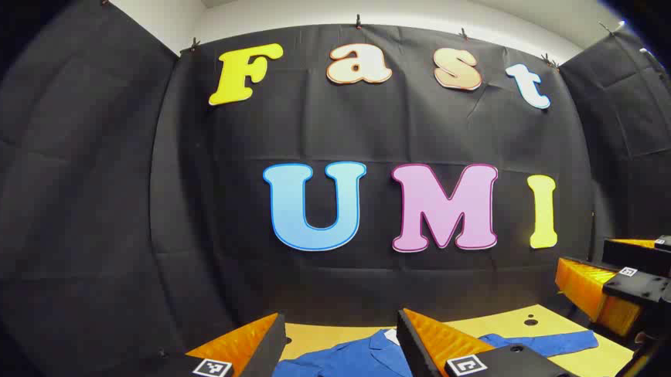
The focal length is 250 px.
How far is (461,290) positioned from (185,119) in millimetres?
1252

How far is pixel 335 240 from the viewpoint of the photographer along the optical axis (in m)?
0.767

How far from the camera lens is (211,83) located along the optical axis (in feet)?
2.827

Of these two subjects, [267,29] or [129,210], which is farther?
[267,29]

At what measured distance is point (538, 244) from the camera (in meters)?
0.641

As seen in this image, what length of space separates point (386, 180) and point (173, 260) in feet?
2.684

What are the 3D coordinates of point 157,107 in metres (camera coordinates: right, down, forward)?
(-0.743, -0.410, 0.791)

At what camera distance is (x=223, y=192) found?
798 millimetres

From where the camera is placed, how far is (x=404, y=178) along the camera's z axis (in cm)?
74.8

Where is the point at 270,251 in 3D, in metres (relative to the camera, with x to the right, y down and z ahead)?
(-0.215, 0.233, 0.770)

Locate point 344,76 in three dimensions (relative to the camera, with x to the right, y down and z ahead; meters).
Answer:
(0.032, -0.468, 0.825)

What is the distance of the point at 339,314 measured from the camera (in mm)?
740

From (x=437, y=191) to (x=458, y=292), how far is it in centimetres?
38.7

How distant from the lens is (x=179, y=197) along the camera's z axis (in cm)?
78.6

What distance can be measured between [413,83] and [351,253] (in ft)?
2.293

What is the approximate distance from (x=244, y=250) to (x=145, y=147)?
0.598 m

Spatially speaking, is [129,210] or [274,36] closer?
[129,210]

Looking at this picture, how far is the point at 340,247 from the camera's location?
0.767 meters

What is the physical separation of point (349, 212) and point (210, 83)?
2.725 feet

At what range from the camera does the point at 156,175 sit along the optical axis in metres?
0.754
